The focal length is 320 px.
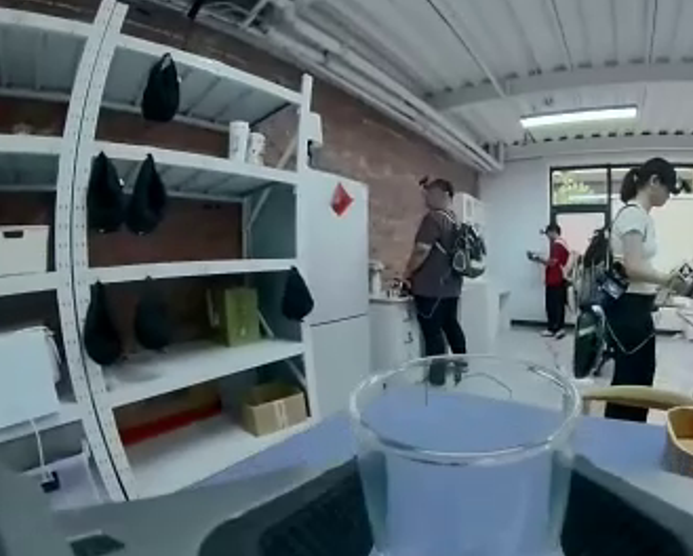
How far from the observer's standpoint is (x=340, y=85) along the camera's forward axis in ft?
8.38

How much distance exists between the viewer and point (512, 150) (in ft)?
14.10

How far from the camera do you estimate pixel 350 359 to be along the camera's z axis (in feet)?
6.60

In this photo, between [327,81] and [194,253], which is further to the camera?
[327,81]

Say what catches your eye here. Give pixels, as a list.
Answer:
- clear empty glass (466, 500)

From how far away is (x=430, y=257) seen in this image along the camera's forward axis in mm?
2271

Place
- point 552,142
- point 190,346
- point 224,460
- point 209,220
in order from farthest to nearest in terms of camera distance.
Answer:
point 552,142, point 209,220, point 190,346, point 224,460

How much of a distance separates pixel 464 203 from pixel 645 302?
2950mm

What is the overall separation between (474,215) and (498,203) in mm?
983

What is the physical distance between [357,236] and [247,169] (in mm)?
788

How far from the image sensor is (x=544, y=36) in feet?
6.27

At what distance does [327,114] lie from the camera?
2603mm

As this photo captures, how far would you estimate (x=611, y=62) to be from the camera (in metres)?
1.88

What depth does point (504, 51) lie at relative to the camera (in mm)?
2247

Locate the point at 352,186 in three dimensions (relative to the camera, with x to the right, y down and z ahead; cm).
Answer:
(2.3, -55.7, 197.2)

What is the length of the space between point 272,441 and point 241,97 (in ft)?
5.55

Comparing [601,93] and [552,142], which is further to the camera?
[552,142]

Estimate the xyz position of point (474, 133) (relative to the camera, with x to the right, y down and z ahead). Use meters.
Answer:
(1.692, -2.108, 4.087)
